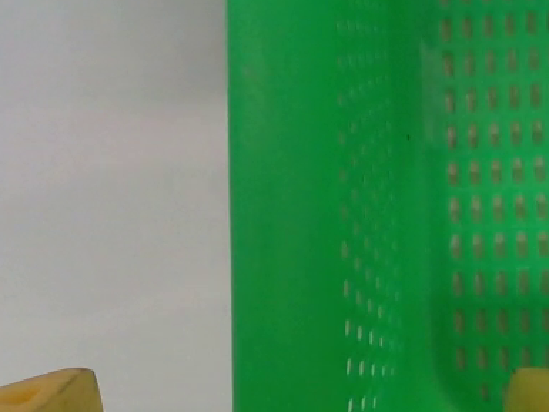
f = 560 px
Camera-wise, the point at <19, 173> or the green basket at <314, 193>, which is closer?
The green basket at <314, 193>

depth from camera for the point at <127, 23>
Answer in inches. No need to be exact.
~8 in

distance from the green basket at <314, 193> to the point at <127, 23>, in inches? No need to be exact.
~5 in

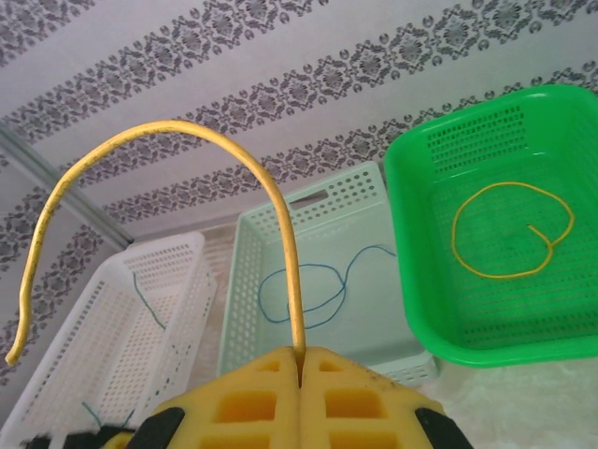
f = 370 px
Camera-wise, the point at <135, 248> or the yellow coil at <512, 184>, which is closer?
The yellow coil at <512, 184>

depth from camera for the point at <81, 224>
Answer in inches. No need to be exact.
~36 in

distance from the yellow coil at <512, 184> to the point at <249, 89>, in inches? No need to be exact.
~17 in

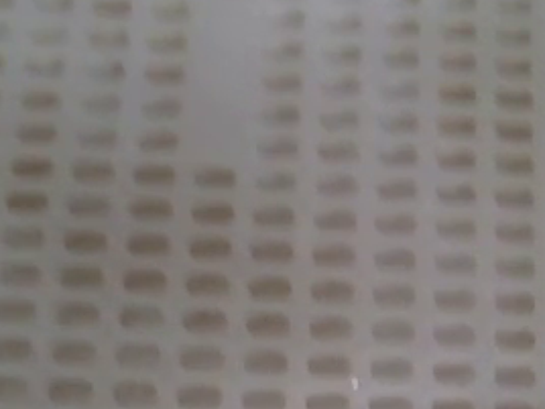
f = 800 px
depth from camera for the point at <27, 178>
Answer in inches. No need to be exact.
~8 in

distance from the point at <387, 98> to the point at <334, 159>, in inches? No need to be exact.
~1 in

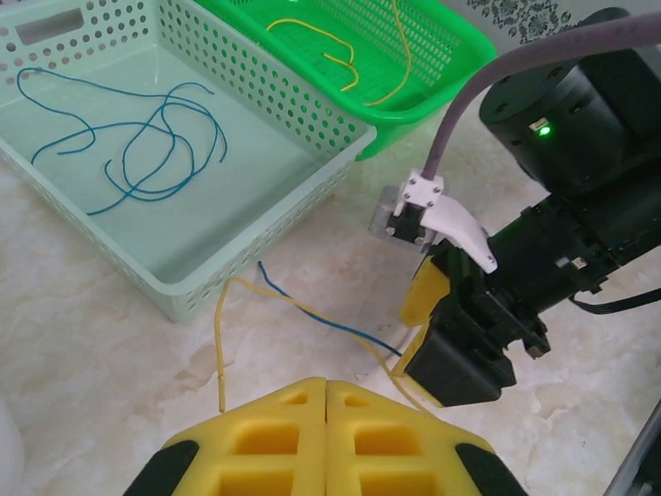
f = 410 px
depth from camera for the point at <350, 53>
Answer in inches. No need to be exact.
~23 in

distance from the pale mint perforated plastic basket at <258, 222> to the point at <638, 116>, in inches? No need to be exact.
~9 in

